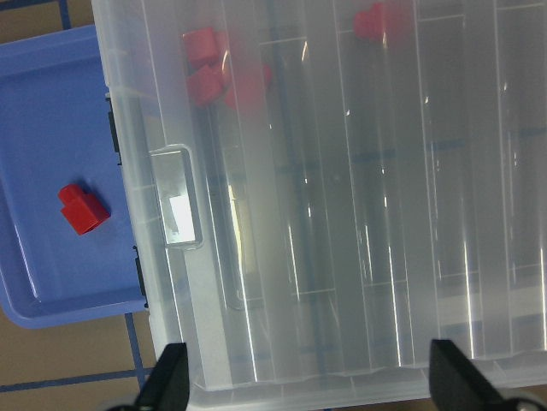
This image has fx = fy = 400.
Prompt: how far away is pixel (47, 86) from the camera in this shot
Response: 46.8 cm, roughly.

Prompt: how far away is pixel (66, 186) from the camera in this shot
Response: 47.2 cm, roughly.

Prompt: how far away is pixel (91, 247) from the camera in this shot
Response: 49.5 cm, roughly.

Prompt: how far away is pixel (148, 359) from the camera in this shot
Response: 51.2 cm, roughly.

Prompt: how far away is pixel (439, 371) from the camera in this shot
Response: 13.6 cm, roughly.

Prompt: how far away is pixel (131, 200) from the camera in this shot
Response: 30.9 cm, roughly.

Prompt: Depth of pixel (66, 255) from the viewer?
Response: About 49.7 cm from the camera.

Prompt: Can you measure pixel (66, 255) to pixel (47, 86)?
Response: Estimated: 20.5 cm.

